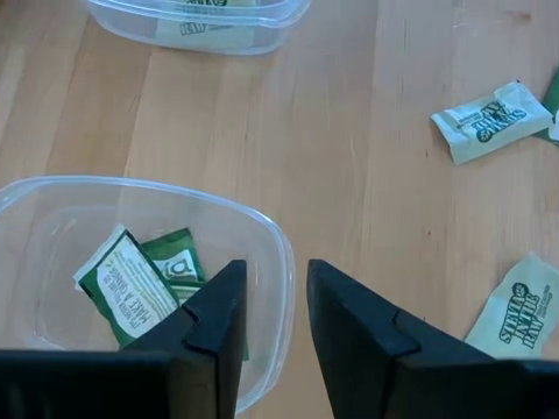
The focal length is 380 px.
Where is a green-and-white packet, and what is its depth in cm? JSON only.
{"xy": [119, 278], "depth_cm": 18.7}
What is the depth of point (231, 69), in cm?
23.5
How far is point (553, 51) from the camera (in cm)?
23.0
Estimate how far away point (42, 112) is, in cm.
23.2
